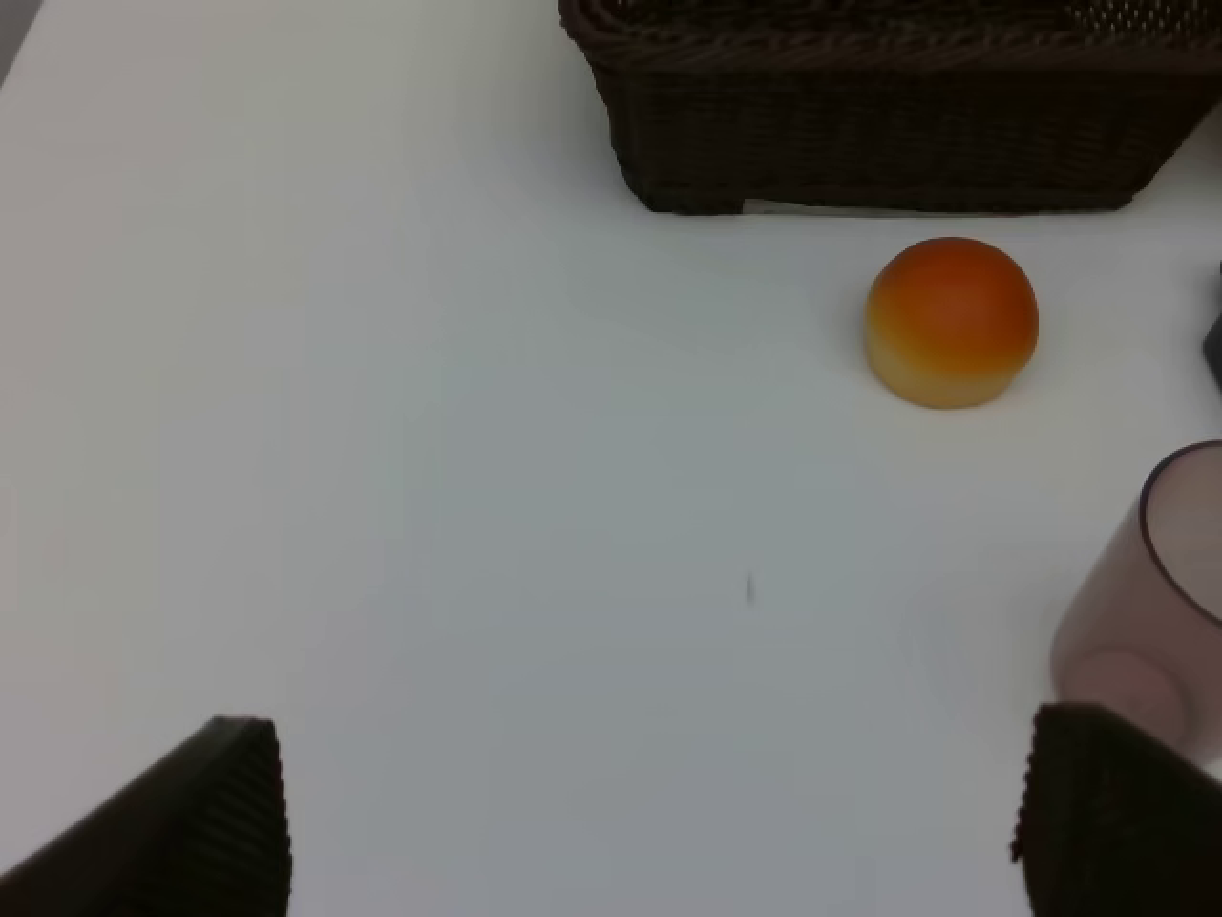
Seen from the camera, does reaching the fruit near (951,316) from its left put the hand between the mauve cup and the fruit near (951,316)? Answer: no
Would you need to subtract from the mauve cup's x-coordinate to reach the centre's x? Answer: yes
